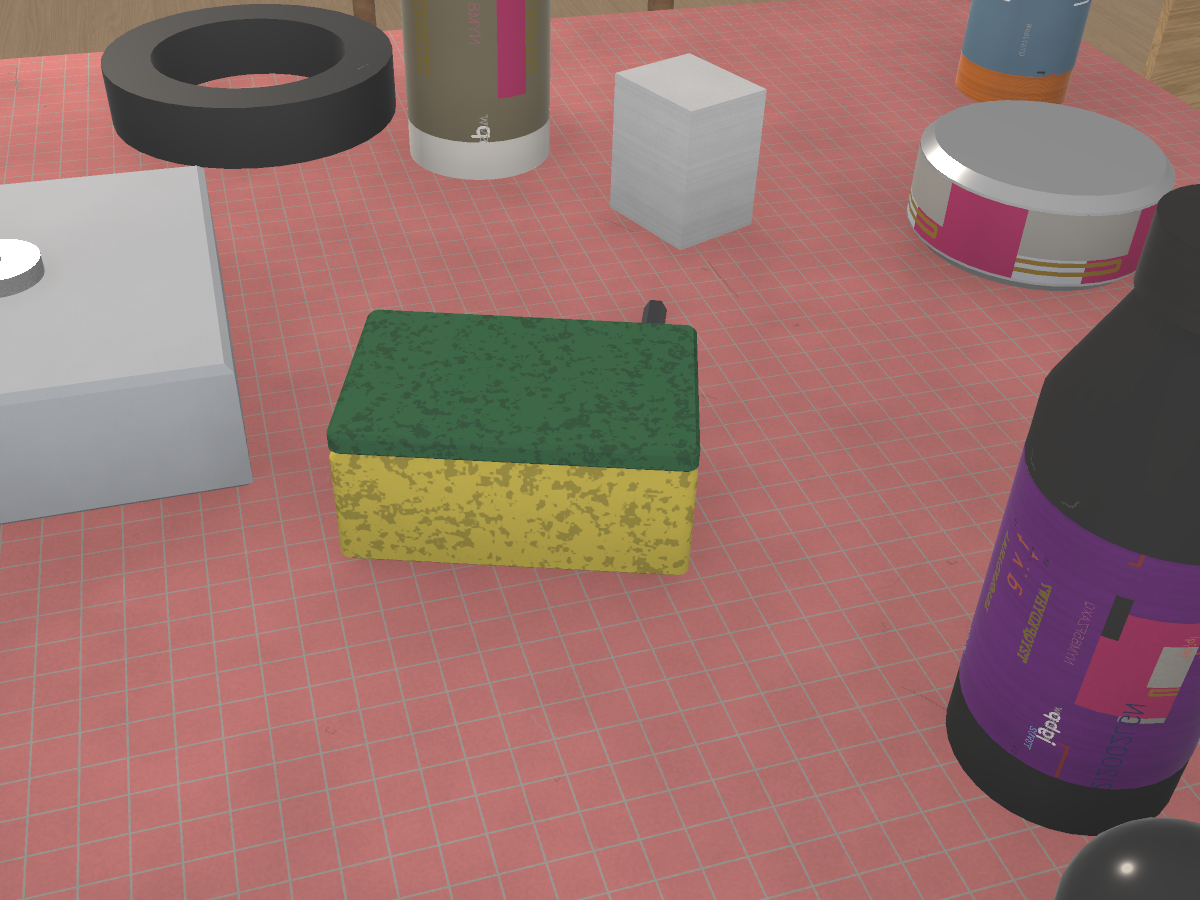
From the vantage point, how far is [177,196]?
0.380 m

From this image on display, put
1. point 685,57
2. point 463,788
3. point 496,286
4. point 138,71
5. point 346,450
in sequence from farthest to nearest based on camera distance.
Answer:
1. point 138,71
2. point 685,57
3. point 496,286
4. point 346,450
5. point 463,788

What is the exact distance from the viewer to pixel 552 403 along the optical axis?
301 mm

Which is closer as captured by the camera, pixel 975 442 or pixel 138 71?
pixel 975 442

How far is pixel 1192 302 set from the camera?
19.7 cm

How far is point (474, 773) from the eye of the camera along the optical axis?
0.866ft

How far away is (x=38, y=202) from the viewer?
37.4 cm

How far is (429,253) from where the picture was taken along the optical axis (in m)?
0.435

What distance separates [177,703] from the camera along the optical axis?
0.276 meters

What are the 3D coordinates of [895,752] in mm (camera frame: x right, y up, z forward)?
(63, -64, 272)

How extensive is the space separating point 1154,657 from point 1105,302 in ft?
0.745

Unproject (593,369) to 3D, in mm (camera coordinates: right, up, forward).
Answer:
(-2, 20, 313)

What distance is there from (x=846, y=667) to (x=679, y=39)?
398 mm

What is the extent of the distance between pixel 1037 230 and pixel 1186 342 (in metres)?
0.223

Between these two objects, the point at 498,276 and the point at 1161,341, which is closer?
the point at 1161,341

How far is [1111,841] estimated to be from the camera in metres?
0.217

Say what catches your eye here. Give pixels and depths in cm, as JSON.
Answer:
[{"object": "sponge", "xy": [518, 442], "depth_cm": 28.9}, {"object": "block", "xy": [685, 149], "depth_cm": 42.1}]

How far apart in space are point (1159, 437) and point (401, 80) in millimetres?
422
